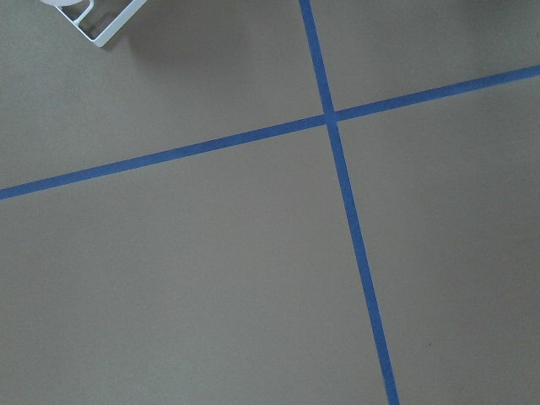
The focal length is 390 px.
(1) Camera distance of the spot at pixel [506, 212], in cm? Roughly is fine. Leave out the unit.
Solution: 36
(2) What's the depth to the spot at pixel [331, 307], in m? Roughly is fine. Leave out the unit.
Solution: 0.37
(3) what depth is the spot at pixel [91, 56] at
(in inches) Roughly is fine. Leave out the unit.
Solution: 15
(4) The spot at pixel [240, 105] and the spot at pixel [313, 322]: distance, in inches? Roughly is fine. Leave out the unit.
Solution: 9
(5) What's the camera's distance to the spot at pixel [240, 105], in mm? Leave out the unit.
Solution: 377
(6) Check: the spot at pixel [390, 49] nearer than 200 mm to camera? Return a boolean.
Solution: false
